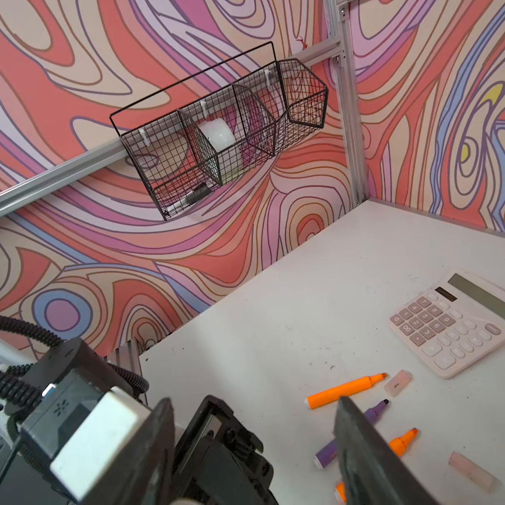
1. Distance from the end of the fingers to the purple pen at (326, 455), please. Tell me briefly.
331mm, roughly.
2. find the forward offset of the orange pen at (360, 384) from the fingertips along the gripper's pointing direction
Tell me briefly.
Around 216mm forward.
3. How far should you strafe to line up with the orange pen at (360, 384)? Tell me briefly.
It comes to 161mm right.
